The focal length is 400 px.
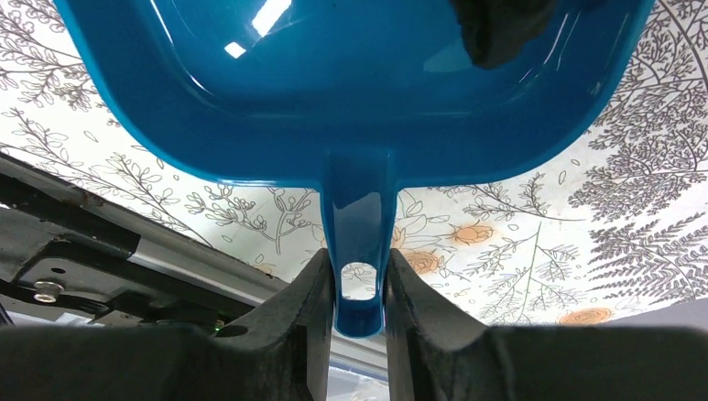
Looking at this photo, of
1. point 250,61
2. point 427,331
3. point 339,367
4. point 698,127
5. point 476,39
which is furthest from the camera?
point 339,367

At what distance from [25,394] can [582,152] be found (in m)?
0.177

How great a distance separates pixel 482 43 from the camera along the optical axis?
0.307 ft

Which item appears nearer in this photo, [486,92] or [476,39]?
[476,39]

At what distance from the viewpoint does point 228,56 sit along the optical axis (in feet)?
0.372

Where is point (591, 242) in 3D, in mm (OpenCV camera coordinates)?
(131, 23, 214)

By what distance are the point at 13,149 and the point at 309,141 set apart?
119 mm

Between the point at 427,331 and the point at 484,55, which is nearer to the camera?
the point at 427,331

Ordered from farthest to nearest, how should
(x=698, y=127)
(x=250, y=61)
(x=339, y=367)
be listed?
(x=339, y=367) > (x=698, y=127) > (x=250, y=61)

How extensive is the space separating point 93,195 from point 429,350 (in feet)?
0.579

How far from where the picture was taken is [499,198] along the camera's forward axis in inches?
7.12

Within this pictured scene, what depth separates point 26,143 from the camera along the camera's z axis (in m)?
0.146

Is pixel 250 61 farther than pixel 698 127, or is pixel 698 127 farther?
pixel 698 127

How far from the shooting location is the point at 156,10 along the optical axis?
10.5 cm

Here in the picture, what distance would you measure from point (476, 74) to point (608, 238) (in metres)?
0.153

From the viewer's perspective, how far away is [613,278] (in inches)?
9.90

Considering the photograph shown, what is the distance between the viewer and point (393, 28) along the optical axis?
111mm

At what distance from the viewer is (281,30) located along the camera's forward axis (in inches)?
4.36

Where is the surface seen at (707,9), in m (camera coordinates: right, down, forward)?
(0.102, -0.055, 0.112)

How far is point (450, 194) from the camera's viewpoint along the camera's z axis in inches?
6.99

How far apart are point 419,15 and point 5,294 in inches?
10.30

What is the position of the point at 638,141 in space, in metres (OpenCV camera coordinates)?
(0.113, -0.023, 0.154)

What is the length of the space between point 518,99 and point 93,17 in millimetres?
106
